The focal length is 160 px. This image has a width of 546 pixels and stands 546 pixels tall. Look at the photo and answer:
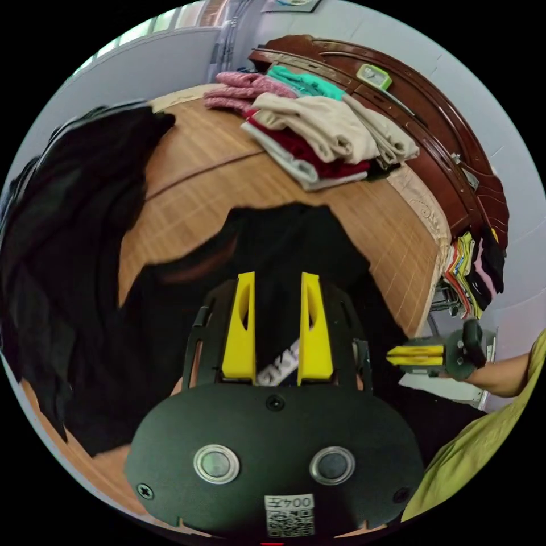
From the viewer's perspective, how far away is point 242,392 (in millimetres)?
49

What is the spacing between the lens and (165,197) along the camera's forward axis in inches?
11.43

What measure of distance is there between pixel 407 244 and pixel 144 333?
792 millimetres

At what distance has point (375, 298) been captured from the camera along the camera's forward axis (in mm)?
343

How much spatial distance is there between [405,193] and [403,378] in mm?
801

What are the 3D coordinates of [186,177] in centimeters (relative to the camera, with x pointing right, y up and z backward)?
(-21.5, 24.7, -31.1)

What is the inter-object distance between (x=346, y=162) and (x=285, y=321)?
407mm

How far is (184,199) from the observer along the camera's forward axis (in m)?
0.30

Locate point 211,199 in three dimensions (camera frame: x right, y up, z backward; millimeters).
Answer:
(-139, 174, -317)

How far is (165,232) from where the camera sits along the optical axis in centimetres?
27.7

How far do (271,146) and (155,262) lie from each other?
410 mm

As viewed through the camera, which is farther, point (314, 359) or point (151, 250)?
point (151, 250)

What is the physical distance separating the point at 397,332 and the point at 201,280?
48.4 cm

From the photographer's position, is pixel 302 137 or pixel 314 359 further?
pixel 302 137

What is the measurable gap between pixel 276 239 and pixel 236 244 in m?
0.08

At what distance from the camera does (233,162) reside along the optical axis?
0.36 metres

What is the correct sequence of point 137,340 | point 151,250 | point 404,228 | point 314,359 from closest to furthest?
point 314,359 < point 137,340 < point 151,250 < point 404,228

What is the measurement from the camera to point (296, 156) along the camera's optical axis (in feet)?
1.11

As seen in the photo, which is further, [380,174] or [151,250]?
[380,174]

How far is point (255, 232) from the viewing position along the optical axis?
315 millimetres

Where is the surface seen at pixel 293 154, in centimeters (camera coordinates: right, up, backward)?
(4.9, 31.7, -34.1)

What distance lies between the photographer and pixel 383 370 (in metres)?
0.32

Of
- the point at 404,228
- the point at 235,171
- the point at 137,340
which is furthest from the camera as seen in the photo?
the point at 404,228
